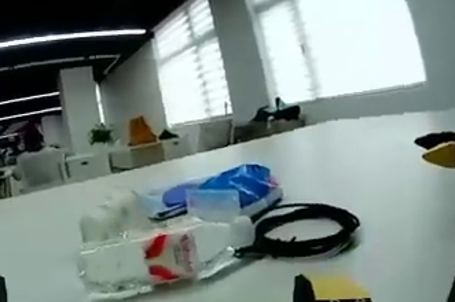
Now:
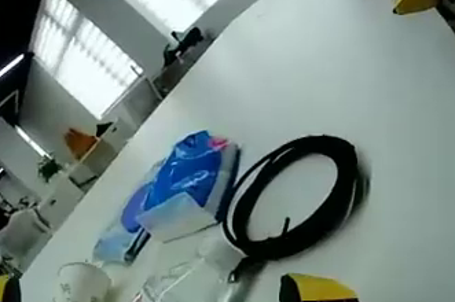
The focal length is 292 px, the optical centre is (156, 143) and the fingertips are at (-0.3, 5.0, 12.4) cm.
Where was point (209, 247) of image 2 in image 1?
[241, 221]
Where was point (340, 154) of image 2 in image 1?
[347, 225]
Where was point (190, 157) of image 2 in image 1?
[250, 176]
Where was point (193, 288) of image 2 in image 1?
[214, 238]
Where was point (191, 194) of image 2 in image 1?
[240, 196]
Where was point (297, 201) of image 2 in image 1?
[305, 234]
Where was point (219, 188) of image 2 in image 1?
[257, 206]
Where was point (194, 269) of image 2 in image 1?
[224, 225]
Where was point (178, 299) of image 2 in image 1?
[201, 238]
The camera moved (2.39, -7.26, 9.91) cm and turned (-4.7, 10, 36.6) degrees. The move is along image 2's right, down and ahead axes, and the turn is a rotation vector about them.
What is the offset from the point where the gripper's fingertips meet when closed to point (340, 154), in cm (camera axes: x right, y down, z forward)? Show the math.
In image 1: (347, 225)
Lens distortion: too large to triangulate
Depth ≈ 20.6 cm
Right of the camera ≈ 15.2 cm
Down from the camera ≈ 0.9 cm
From the fingertips = (right, down, depth) - fingertips = (15.2, 0.9, 20.6) - (-0.3, 5.0, 12.4) = (15.5, -4.1, 8.2) cm
Would the fingertips close on that exact spot? no
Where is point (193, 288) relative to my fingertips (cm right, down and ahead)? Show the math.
In image 1: (214, 238)
Lens distortion: too large to triangulate
Depth ≈ 19.2 cm
Right of the camera ≈ 2.7 cm
Down from the camera ≈ 10.6 cm
From the fingertips = (right, down, depth) - fingertips = (2.7, 10.6, 19.2) - (-0.3, 5.0, 12.4) = (3.0, 5.6, 6.8) cm
Would the fingertips close on that exact spot? no
